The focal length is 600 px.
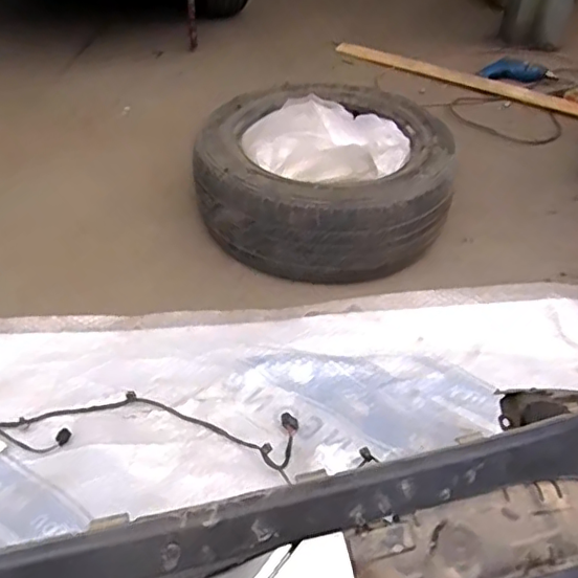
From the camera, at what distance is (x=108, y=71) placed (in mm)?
2054

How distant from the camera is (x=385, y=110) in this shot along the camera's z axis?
58.21 inches

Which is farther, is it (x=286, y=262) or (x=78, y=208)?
(x=78, y=208)

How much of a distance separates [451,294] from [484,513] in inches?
34.82

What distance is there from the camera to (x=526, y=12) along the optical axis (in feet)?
7.456

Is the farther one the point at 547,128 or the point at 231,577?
the point at 547,128

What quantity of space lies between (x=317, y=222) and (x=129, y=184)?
23.33 inches

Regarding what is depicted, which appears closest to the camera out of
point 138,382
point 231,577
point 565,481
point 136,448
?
point 231,577

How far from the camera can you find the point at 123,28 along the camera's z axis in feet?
7.555

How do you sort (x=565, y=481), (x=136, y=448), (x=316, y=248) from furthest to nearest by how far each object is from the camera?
1. (x=316, y=248)
2. (x=136, y=448)
3. (x=565, y=481)

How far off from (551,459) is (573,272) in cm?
109.0

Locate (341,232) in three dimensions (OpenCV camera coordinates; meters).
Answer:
(0.106, -0.112, 1.203)

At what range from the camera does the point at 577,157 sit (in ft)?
5.740

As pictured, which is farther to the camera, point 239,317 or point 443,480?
point 239,317

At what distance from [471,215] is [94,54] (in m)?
1.491

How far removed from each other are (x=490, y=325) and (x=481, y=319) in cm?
2.1

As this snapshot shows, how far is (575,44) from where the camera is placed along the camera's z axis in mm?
2417

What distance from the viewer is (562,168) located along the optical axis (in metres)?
1.725

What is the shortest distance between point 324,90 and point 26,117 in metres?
0.848

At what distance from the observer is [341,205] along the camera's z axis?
117.3 cm

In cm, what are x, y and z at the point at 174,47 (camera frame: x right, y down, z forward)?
(-41.7, -87.9, 218.7)

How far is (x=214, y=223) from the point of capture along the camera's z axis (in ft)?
4.336

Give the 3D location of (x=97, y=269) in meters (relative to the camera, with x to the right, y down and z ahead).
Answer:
(-0.462, -0.047, 1.452)
